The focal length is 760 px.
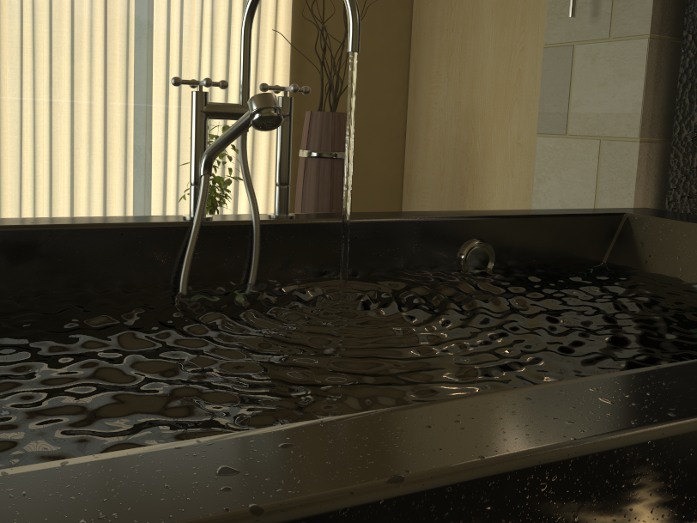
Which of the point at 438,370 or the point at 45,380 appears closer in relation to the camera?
the point at 45,380

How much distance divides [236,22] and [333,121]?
0.88 meters

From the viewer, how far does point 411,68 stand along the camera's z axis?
13.1 ft

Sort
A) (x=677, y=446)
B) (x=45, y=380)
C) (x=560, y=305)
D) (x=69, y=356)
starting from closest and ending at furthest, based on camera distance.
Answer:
(x=677, y=446) → (x=45, y=380) → (x=69, y=356) → (x=560, y=305)

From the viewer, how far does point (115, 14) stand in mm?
3227

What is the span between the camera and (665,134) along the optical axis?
7.70 ft

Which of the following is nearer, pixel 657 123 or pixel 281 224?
pixel 281 224

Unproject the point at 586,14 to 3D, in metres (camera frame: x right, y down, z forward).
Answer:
(0.78, -0.81, 2.46)

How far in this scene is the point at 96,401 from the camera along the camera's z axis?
2.59 ft

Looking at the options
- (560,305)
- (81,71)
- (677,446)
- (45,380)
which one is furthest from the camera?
(81,71)

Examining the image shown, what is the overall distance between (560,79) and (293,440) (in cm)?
238

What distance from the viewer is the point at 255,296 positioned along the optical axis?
127 centimetres

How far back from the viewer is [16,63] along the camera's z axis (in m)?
3.11

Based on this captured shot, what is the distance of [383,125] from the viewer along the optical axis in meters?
3.99

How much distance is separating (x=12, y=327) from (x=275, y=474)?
0.77m

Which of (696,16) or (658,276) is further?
(696,16)

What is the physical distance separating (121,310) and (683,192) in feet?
5.57

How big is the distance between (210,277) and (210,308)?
0.18m

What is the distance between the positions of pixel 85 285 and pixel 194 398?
53cm

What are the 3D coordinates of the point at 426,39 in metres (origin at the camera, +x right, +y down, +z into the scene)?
(0.40, -1.14, 3.85)

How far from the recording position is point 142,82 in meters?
3.35

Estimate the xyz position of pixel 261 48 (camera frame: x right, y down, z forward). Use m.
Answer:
(-0.41, -1.01, 3.56)

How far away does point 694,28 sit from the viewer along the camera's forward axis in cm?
213
